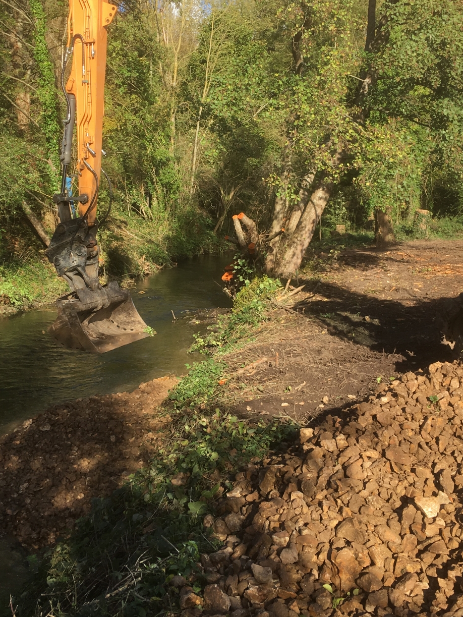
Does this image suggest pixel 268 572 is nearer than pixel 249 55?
Yes

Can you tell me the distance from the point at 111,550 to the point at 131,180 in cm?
1767

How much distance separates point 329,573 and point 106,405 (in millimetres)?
4276

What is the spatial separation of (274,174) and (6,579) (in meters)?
8.26

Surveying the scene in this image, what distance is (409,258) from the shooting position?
1473 centimetres

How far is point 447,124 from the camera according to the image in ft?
34.9

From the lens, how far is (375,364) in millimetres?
7224

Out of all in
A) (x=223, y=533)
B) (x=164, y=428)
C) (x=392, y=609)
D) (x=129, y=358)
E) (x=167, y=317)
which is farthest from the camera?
(x=167, y=317)

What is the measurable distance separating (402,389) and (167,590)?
96.3 inches

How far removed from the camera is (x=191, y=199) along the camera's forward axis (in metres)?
21.4

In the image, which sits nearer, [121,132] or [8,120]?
[8,120]

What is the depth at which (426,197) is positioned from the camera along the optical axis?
2228 centimetres

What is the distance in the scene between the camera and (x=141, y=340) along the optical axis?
11.3 m

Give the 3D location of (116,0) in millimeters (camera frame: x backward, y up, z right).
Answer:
(-19812, 10037, -3738)

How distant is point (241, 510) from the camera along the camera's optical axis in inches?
172

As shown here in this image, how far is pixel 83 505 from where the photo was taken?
18.8 feet

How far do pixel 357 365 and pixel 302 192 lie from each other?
19.0 ft

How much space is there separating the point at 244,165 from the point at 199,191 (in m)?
2.08

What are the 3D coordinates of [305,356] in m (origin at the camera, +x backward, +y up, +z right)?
(-7.75, -0.56, 0.89)

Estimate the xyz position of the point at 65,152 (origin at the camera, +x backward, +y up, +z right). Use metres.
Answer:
(-5.94, 1.49, -1.59)

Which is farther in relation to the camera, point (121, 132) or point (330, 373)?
point (121, 132)

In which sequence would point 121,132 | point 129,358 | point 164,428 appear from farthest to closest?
point 121,132 > point 129,358 > point 164,428

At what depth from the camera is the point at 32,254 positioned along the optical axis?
16.5 meters
